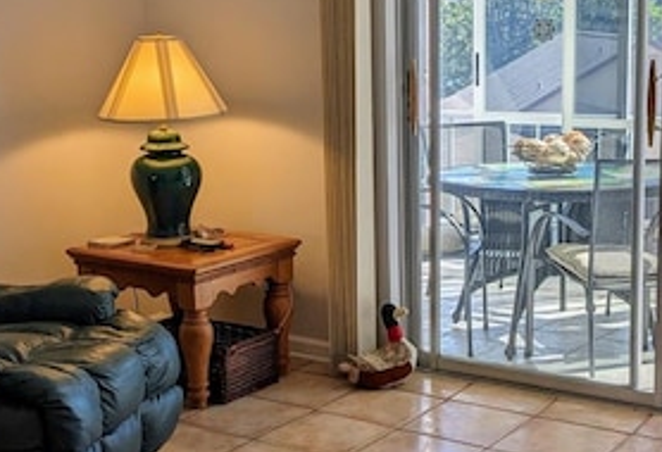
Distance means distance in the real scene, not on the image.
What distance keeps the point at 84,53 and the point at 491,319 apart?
6.49 feet

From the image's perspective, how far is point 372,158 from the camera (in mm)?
4212

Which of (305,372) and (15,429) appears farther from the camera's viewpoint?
(305,372)

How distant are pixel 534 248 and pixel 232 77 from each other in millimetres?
1428

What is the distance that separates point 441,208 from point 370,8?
83cm

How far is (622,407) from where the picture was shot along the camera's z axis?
3881 millimetres

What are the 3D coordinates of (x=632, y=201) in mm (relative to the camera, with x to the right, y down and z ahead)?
(1063, -89, 3800)

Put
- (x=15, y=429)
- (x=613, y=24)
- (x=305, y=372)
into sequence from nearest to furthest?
(x=15, y=429) → (x=613, y=24) → (x=305, y=372)

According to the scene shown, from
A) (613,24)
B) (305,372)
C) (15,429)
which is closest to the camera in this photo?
(15,429)

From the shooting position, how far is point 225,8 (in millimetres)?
4433

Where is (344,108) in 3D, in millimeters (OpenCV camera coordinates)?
(51, -455, 4147)

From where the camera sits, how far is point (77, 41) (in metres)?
4.41

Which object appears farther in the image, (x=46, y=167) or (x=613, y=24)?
(x=46, y=167)

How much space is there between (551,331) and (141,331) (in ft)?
5.22

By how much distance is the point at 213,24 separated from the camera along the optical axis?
14.7 feet

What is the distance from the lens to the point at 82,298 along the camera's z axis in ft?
11.3

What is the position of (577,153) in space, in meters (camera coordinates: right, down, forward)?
(0.89, -0.26, 3.89)

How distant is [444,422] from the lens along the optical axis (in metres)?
3.79

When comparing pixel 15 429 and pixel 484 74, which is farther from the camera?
pixel 484 74

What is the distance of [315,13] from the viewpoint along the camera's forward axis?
4.20 m

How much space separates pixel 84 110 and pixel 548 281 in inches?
79.3

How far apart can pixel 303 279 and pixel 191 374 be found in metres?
0.72

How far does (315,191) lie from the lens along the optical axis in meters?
4.34
